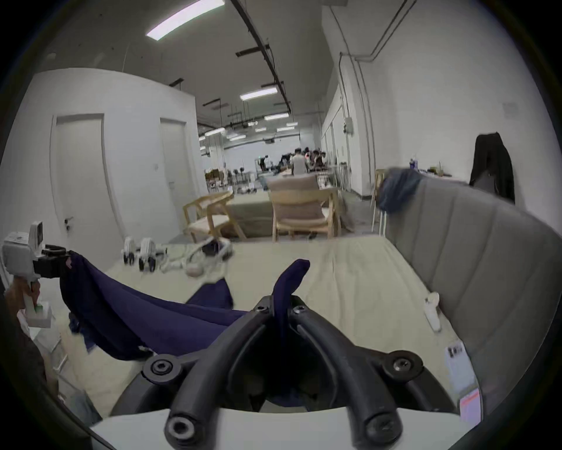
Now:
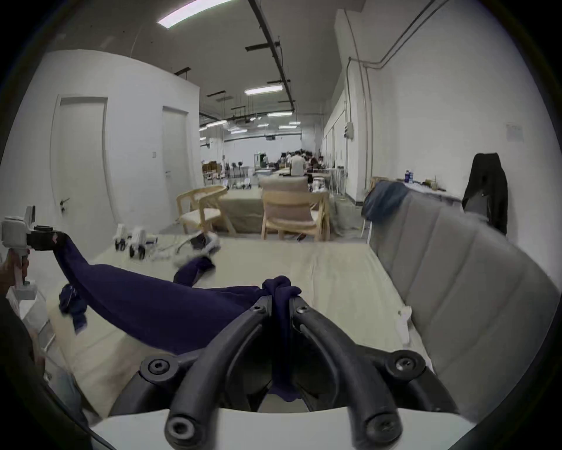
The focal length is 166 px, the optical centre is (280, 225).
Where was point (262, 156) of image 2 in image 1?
[263, 160]
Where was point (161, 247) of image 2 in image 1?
[172, 257]
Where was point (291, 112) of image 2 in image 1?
[288, 114]
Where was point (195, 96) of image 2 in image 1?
[192, 106]
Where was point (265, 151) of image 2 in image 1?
[265, 155]
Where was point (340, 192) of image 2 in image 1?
[345, 188]
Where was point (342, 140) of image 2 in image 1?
[342, 136]
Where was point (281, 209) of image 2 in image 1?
[291, 209]
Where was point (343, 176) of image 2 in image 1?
[346, 172]
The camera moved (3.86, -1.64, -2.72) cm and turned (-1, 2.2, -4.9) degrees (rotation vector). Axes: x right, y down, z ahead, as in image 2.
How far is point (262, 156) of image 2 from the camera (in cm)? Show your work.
Same point in image 1: (263, 160)
Lens distortion: small
Corrected for the turn = (263, 160) rotated by (1, -2.2, 4.9) degrees = (262, 155)
Shift in y = 155 - 156 = -1 px, too small to triangulate
Depth by eye ≈ 691.2 cm
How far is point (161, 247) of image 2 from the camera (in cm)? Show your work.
Same point in image 1: (172, 257)
Lens distortion: too large to triangulate
Depth by eye ≈ 93.0 cm
